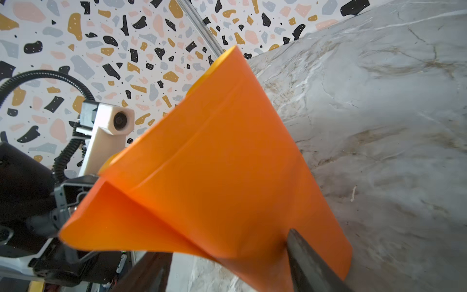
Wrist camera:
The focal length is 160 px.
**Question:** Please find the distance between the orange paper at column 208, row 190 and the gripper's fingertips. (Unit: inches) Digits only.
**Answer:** 1.7

